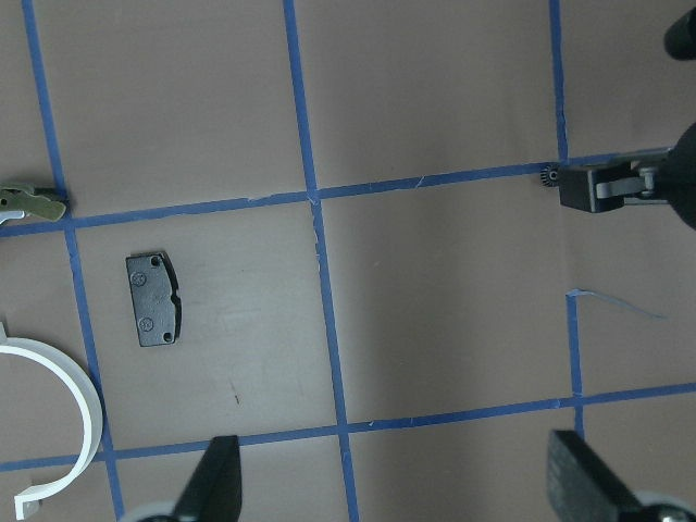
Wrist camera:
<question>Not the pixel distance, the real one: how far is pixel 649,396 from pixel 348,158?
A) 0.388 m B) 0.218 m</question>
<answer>A) 0.388 m</answer>
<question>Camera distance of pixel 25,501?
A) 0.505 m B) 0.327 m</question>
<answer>A) 0.505 m</answer>
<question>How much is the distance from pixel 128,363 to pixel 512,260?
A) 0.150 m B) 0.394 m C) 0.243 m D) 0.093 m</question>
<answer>B) 0.394 m</answer>
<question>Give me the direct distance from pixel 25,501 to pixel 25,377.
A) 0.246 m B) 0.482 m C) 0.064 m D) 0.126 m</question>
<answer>D) 0.126 m</answer>
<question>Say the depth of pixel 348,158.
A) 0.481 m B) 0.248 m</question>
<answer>A) 0.481 m</answer>
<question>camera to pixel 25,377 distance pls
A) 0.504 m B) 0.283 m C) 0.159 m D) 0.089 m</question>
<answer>A) 0.504 m</answer>
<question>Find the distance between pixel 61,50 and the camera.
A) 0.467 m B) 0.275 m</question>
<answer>A) 0.467 m</answer>
